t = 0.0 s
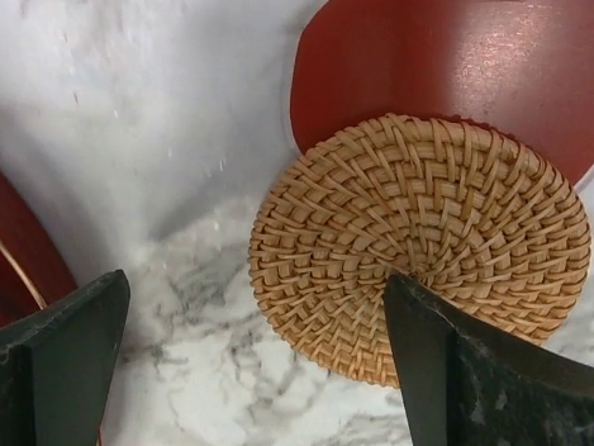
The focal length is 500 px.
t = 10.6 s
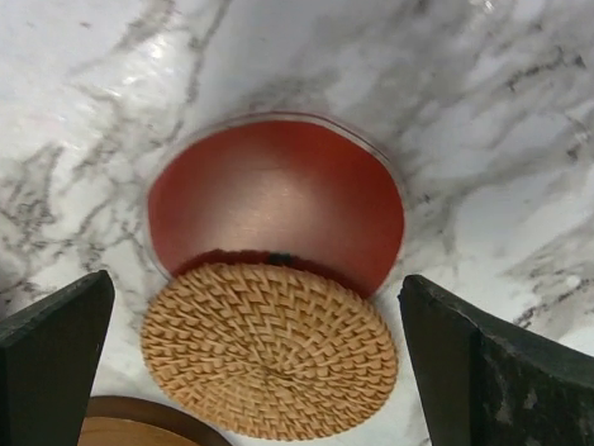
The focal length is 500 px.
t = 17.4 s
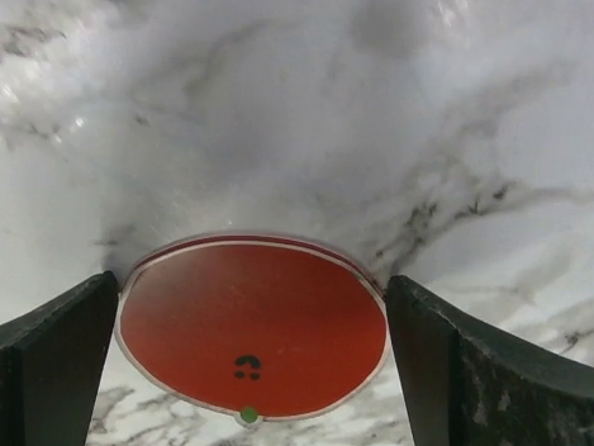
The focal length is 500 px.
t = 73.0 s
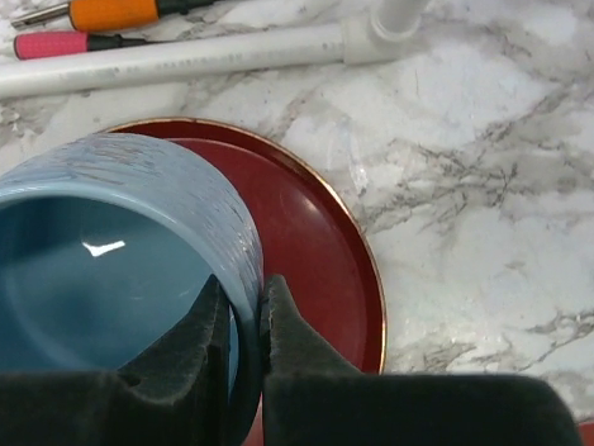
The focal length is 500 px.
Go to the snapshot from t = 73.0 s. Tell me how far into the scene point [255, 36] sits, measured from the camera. Around 13.9 in.
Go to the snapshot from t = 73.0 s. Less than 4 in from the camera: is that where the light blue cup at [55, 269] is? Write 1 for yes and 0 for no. 0
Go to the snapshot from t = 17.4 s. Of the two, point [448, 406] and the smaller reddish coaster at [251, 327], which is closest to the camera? Point [448, 406], by the look of it.
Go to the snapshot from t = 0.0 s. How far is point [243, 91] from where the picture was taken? 5.3 in from the camera.
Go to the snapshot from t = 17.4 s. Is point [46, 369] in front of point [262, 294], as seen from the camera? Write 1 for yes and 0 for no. 1
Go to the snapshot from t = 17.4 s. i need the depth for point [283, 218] 5.4 in from the camera.
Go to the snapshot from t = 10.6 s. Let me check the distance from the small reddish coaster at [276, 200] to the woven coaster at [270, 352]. The distance is about 2.4 in.
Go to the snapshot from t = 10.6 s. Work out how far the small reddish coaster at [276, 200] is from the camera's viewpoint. Close to 6.3 in.
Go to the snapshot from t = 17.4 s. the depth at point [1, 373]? Approximately 3.3 in.
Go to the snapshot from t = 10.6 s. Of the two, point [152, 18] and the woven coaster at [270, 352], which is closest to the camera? Point [152, 18] is the nearer one.
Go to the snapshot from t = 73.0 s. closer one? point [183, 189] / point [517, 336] point [183, 189]
